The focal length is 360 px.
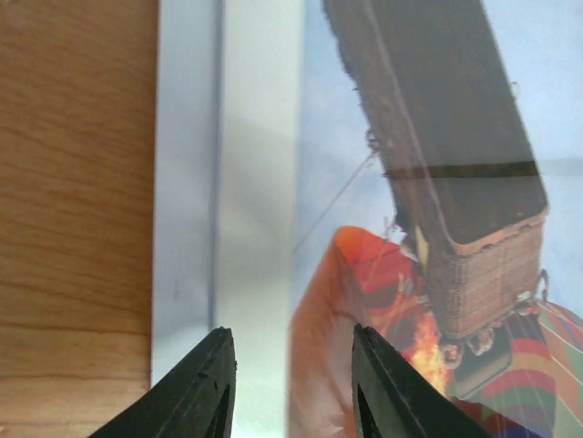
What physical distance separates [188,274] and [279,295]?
0.104 ft

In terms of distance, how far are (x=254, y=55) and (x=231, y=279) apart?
0.237ft

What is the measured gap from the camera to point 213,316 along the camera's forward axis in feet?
0.371

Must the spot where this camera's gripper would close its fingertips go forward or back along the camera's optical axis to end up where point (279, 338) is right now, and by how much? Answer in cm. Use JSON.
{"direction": "forward", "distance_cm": 2.8}

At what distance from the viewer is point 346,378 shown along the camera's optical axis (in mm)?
136

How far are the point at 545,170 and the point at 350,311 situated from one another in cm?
12.3

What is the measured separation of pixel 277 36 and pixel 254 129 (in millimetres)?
32

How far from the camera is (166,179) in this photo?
105 mm

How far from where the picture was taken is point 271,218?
0.392ft

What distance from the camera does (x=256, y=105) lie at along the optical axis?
11.5 centimetres

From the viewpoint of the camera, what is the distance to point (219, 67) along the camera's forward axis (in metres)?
0.109

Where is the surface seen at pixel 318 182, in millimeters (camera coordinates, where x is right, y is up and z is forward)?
(11, 13, 126)

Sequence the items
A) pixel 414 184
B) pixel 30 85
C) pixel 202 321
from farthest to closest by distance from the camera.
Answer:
pixel 414 184 → pixel 202 321 → pixel 30 85

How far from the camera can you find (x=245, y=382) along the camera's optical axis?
4.68 inches

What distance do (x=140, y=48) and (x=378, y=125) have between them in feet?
0.277

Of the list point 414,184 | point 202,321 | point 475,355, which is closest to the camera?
point 202,321

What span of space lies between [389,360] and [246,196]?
66 mm

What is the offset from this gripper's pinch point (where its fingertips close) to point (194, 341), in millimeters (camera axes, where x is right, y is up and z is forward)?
(-31, -3, 16)

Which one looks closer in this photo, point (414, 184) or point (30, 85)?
point (30, 85)

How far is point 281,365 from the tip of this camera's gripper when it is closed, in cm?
3.3

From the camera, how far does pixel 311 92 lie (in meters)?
0.123

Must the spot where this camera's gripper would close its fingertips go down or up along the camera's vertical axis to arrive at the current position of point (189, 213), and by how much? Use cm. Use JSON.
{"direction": "up", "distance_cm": 3.7}

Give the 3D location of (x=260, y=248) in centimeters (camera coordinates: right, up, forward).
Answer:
(-0.9, -0.9, 11.8)

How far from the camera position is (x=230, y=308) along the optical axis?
0.115m

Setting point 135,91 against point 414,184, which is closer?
point 135,91

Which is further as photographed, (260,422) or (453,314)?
(453,314)

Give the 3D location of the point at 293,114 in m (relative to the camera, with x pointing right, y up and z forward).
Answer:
(0.002, 0.036, 0.120)
